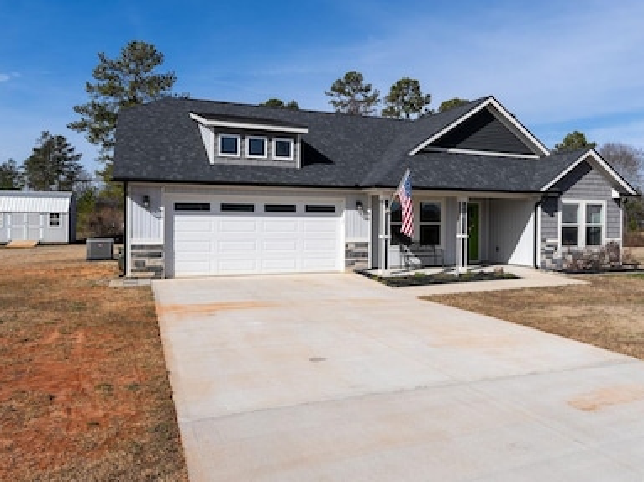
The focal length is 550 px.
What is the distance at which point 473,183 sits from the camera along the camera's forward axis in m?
17.5

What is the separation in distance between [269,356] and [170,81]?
117 ft

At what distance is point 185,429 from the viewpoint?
5.20 metres

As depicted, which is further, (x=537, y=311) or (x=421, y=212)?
(x=421, y=212)

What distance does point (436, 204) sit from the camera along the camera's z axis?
60.6ft

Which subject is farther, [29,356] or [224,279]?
[224,279]

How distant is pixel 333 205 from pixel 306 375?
11187mm

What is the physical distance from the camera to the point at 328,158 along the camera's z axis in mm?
18631

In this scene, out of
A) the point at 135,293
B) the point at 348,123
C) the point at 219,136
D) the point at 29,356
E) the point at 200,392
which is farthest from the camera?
the point at 348,123

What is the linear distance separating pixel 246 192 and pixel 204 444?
12319mm

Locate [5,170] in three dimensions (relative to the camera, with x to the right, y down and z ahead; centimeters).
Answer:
(-3894, -895, 7394)

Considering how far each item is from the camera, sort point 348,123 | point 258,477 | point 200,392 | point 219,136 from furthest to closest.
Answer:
point 348,123 > point 219,136 > point 200,392 > point 258,477

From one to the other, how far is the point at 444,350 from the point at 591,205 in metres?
13.6

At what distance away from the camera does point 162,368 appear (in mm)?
7218

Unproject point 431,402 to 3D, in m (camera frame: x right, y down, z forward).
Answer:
(1.14, 1.67, 5.67)

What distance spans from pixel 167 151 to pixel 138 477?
13866mm

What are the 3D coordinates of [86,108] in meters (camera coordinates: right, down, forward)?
(-15.47, -8.91, 38.69)

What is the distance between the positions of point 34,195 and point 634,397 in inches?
1417

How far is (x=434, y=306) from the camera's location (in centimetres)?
1156

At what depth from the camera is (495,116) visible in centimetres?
1976

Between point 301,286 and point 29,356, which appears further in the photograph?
point 301,286

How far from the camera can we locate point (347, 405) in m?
5.68

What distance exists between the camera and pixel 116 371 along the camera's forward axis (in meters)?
7.13
